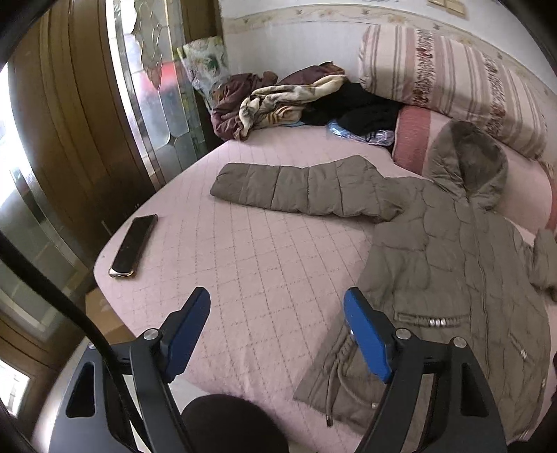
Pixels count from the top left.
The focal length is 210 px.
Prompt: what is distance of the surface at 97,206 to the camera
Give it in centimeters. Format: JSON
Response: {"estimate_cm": 63.6}

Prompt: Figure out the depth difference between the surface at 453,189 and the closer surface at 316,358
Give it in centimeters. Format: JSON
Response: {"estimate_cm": 20.4}

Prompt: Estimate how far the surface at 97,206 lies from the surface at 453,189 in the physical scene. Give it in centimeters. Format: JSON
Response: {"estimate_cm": 122.8}

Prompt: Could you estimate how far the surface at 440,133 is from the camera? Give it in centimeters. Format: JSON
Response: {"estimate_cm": 41.0}

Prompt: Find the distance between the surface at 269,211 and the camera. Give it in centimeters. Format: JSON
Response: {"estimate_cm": 43.3}

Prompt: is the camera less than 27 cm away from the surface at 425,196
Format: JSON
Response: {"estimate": false}

